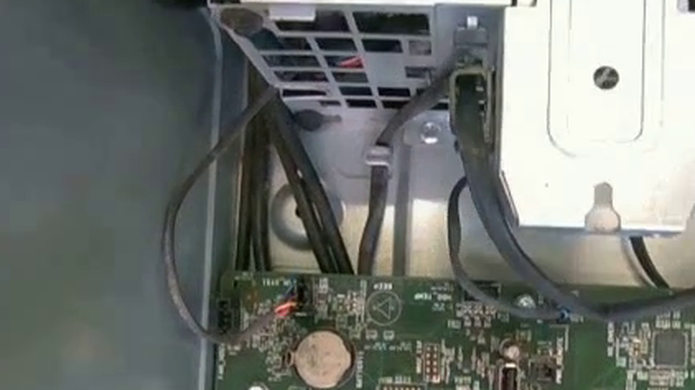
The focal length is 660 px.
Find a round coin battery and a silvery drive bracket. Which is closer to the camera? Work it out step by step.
Round coin battery: pixel (321, 359), depth ≈ 22.8 cm
Silvery drive bracket: pixel (603, 97), depth ≈ 15.3 cm
Comparison: 15.3 < 22.8
Closer: silvery drive bracket
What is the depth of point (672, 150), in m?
0.152
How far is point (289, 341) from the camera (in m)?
0.235
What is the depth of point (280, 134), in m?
0.243
